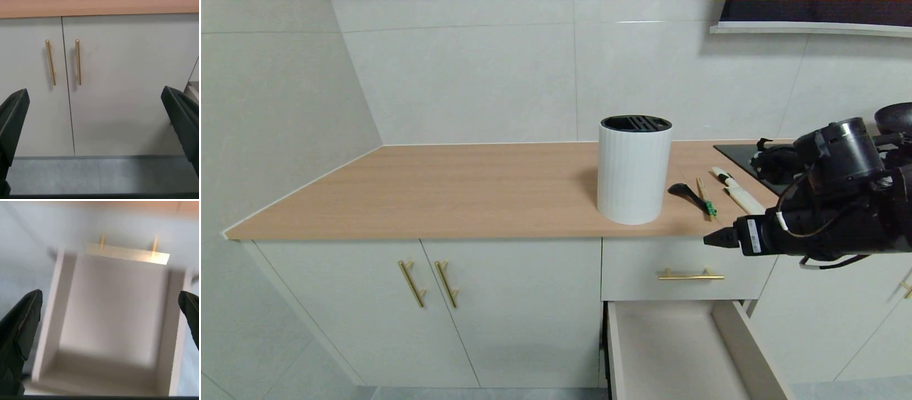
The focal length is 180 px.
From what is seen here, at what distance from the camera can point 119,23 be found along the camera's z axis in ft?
1.537

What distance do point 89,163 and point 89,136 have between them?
0.833 ft

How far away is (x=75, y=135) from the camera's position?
0.749m

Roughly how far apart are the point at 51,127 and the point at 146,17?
506 millimetres

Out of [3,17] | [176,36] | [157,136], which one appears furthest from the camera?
[157,136]

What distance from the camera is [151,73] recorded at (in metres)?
0.584

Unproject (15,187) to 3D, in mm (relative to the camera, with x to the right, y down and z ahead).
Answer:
(-405, 424, 828)

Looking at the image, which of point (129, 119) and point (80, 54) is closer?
point (80, 54)

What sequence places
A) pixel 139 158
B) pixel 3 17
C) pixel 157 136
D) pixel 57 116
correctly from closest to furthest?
pixel 3 17 < pixel 57 116 < pixel 157 136 < pixel 139 158

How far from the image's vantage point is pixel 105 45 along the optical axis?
50.5 cm

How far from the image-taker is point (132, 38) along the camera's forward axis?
0.500 metres

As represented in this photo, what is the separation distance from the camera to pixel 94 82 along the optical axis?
0.584 m

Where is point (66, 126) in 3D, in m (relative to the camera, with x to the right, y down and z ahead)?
(-0.132, 0.106, 0.708)

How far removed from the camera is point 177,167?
967mm

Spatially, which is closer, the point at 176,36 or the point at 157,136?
the point at 176,36

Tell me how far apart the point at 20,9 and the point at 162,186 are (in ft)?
3.062

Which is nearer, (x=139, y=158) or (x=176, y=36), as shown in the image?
(x=176, y=36)

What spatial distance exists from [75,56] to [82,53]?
0.022m

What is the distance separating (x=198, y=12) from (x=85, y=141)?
58.8 cm

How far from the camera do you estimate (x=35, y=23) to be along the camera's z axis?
446 millimetres

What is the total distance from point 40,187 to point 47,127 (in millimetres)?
352

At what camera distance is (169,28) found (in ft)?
1.617

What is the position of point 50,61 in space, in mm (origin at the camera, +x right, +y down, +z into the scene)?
(-142, -111, 509)
